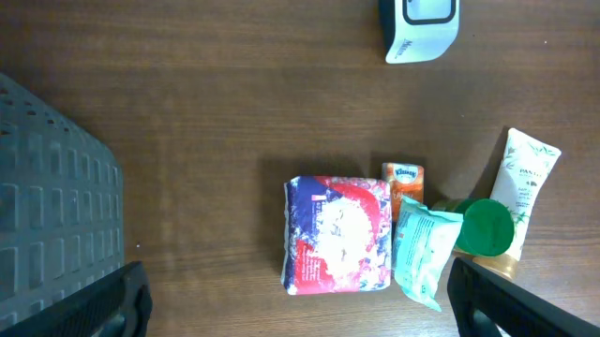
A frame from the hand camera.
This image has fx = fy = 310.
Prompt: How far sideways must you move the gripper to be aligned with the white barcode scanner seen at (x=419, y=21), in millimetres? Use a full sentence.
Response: Taken left-right from the claw, the white barcode scanner seen at (x=419, y=21) is located 151 millimetres right.

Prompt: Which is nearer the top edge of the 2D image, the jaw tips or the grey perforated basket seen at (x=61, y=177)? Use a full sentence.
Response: The grey perforated basket seen at (x=61, y=177) is nearer the top of the 2D image than the jaw tips.

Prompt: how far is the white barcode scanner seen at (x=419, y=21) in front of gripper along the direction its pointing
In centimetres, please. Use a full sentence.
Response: Depth-wise, along the approach, the white barcode scanner seen at (x=419, y=21) lies in front of the fingers by 36.1 centimetres.

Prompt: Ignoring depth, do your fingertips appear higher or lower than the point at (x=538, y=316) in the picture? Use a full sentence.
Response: The fingertips are higher in the picture.

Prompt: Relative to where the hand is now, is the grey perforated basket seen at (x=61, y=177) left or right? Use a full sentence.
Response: Aligning the TCP with the grey perforated basket seen at (x=61, y=177) requires a shift to the left.

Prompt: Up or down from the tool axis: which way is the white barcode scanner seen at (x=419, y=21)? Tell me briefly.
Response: Move up.

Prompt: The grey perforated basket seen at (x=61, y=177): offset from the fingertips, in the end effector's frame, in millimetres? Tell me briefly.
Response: Go 194 millimetres left, 41 millimetres down and 145 millimetres forward.

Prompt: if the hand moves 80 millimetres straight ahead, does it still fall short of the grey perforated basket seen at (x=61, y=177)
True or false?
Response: true

